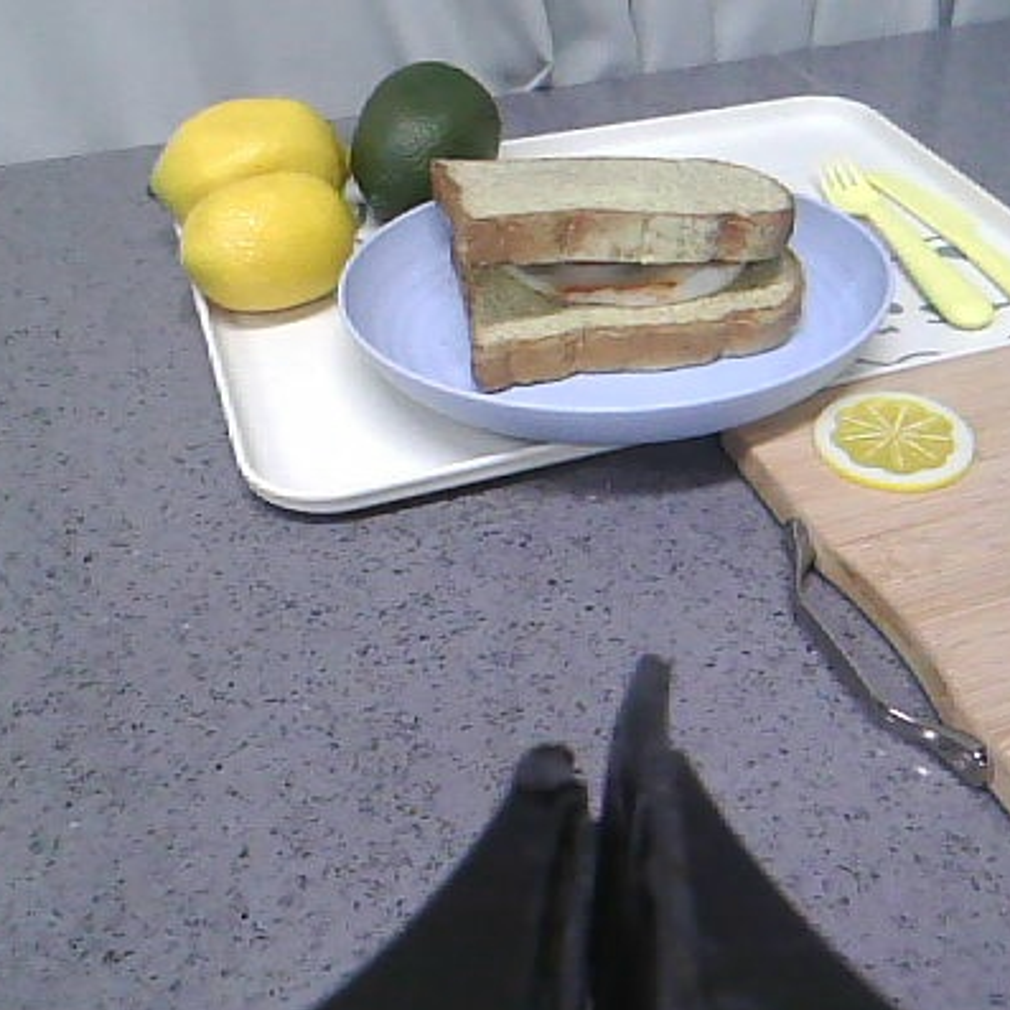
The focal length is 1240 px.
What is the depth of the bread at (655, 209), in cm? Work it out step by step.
Real span ≈ 13.3 cm
Edges: (446, 213), (792, 208)
Span in pixels = √((792 − 446)² + (213 − 208)²) = 346 px
Depth = focal length × real span / span in pixels = 1240 × 13.3 / 346 = 47.7 cm
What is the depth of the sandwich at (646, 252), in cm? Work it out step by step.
Real span ≈ 13.9 cm
Edges: (459, 276), (790, 235)
Span in pixels = √((790 − 459)² + (276 − 235)²) = 334 px
Depth = focal length × real span / span in pixels = 1240 × 13.9 / 334 = 51.6 cm
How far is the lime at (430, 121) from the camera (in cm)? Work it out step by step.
Real span ≈ 7.5 cm
Edges: (355, 171), (485, 87)
Span in pixels = √((485 − 355)² + (171 − 87)²) = 155 px
Depth = focal length × real span / span in pixels = 1240 × 7.5 / 155 = 60.0 cm
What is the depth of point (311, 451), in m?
0.48
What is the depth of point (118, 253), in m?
0.60
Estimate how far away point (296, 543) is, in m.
0.44
